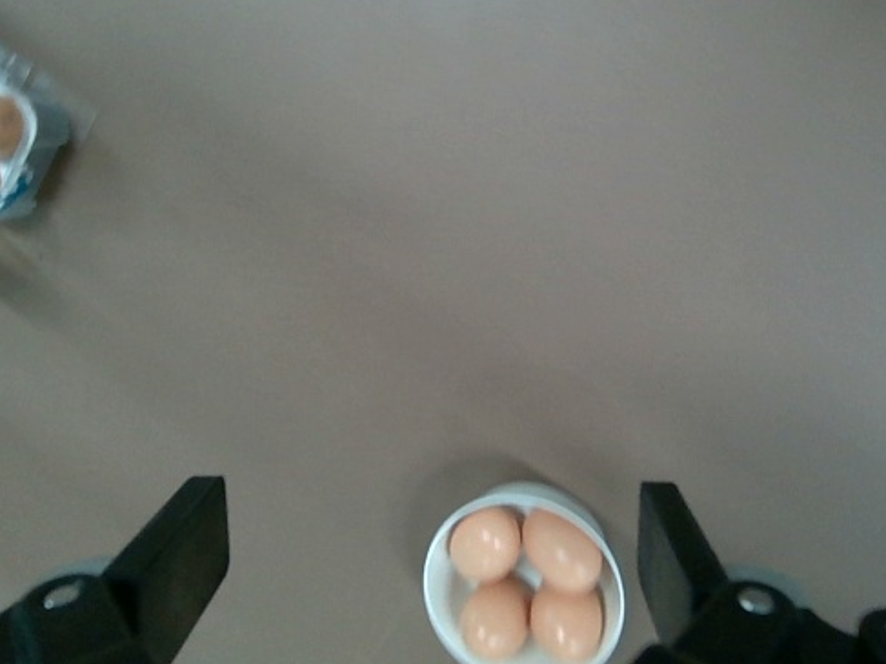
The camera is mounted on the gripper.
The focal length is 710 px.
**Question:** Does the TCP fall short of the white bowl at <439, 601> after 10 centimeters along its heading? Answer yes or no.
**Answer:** Yes.

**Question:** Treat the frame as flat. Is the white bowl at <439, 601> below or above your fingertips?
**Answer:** Below.

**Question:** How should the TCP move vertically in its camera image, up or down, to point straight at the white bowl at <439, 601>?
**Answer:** down

